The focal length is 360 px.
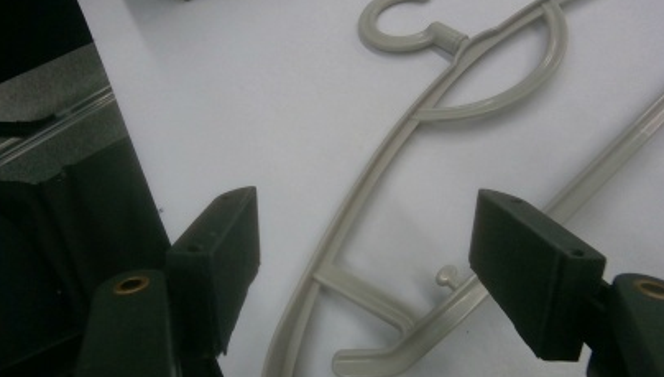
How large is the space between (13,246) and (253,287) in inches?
8.85

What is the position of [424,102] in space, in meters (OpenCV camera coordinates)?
(0.056, -0.051, 0.213)

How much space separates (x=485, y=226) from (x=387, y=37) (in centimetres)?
18.5

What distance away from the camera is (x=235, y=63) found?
0.260 metres

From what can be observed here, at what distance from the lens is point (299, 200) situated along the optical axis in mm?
201

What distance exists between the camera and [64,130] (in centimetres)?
121.8

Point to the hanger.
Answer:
[416, 114]

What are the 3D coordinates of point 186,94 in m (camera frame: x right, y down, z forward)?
(-0.104, -0.067, 0.255)

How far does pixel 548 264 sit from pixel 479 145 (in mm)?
137

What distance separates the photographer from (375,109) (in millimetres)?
220

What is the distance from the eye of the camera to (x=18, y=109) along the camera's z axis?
1306 mm

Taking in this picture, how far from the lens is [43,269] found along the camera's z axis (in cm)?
27.3

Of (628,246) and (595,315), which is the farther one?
(628,246)

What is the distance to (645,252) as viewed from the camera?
15.8 cm

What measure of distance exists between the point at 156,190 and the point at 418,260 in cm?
16.2

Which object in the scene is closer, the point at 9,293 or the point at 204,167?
the point at 204,167

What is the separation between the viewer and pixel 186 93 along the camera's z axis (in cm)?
25.6
